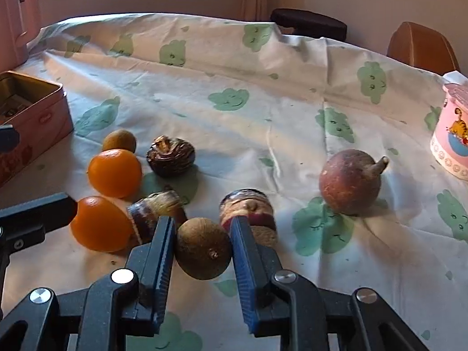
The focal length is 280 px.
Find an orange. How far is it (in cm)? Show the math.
Position in the image: (116, 169)
Opposite edges: (114, 148), (114, 197)
Size in pixels = 197 - 148 = 49 px
Real size: about 3.4 cm
Depth = focal length * real size / size in pixels = 280 * 3.4 / 49 = 19.4 cm
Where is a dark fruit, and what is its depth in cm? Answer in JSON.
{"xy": [349, 180], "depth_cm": 16.4}
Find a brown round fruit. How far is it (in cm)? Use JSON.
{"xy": [203, 246], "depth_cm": 10.6}
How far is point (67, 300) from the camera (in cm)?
6.8
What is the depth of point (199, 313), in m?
0.130
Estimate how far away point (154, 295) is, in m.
0.072
